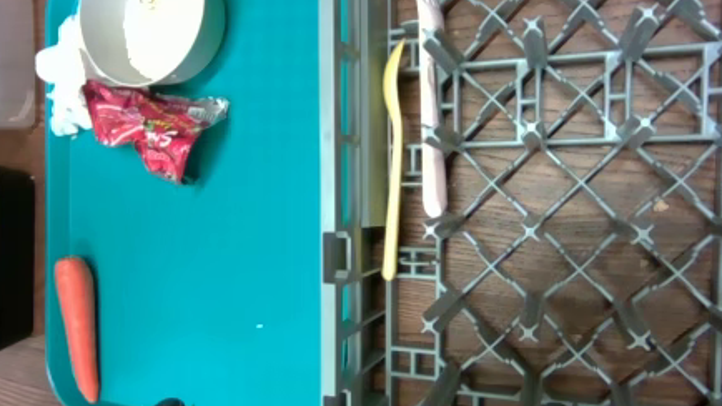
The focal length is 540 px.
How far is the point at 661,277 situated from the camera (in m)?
0.321

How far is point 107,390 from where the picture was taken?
0.488 m

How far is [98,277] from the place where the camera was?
19.29 inches

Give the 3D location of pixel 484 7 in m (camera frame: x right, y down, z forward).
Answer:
(0.077, -0.122, 0.345)

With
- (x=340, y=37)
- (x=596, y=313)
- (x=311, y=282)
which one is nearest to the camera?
(x=340, y=37)

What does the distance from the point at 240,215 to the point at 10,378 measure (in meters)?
0.324

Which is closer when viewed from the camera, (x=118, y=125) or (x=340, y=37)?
(x=340, y=37)

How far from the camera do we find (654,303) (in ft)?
1.065

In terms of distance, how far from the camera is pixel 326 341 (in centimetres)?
30.0

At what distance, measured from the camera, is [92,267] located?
493 millimetres

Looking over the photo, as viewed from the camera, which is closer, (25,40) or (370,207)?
(370,207)

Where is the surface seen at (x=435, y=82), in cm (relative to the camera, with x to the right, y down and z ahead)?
(4.7, -7.6, 34.7)

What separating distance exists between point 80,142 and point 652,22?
463 millimetres

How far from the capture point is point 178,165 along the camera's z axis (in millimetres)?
405

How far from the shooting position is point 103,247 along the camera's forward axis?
0.489m

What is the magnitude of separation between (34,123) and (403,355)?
0.409 metres

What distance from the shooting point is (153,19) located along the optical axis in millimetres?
444

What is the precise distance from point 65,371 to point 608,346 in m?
0.469

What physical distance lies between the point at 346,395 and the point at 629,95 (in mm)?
244

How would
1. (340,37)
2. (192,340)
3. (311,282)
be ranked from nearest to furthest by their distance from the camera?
1. (340,37)
2. (311,282)
3. (192,340)

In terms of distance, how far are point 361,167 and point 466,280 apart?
10.6cm

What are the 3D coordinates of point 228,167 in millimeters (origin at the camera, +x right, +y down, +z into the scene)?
(-107, -28, 438)

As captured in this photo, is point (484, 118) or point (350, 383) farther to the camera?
point (484, 118)
